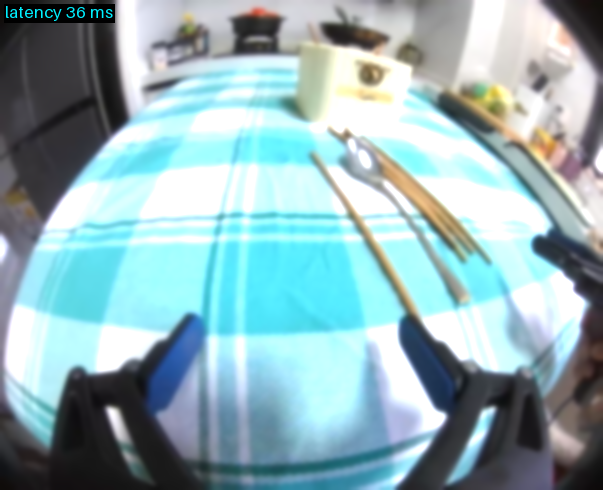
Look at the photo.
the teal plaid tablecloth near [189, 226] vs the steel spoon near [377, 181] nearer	teal plaid tablecloth
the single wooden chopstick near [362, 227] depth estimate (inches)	7.0
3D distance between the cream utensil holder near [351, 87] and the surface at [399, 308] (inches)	11.4
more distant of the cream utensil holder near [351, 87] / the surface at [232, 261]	cream utensil holder near [351, 87]
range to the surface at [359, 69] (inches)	9.3
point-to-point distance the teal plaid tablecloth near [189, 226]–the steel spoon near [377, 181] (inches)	7.0
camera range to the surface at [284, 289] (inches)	5.6
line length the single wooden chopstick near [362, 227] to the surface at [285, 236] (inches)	2.4
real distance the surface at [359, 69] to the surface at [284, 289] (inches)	11.7
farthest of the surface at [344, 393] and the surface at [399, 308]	surface at [399, 308]
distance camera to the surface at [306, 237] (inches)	6.7
